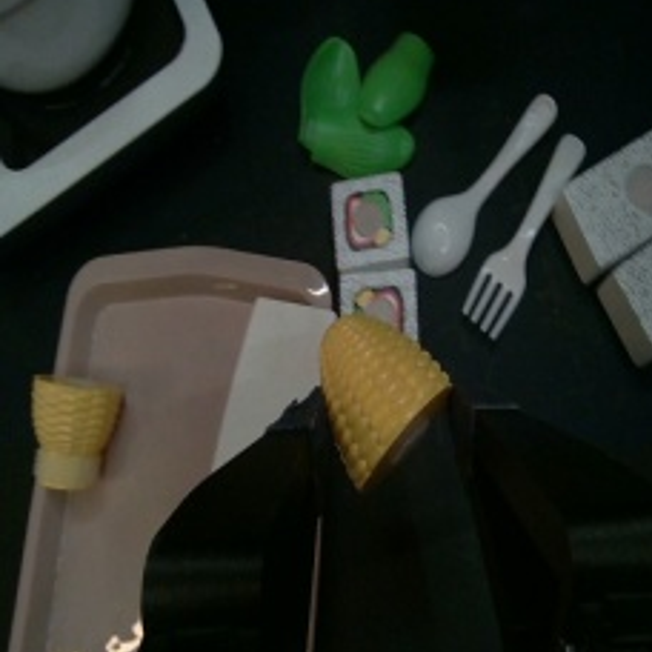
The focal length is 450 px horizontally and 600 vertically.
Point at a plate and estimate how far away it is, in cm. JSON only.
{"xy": [161, 501], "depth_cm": 22.5}
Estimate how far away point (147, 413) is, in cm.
23.5
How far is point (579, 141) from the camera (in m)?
0.231
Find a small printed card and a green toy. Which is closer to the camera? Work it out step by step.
Small printed card: at (373, 250), depth ≈ 21.8 cm
Green toy: at (367, 90), depth ≈ 24.0 cm
Comparison: 21.8 < 24.0
Closer to the camera: small printed card
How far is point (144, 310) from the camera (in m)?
0.247
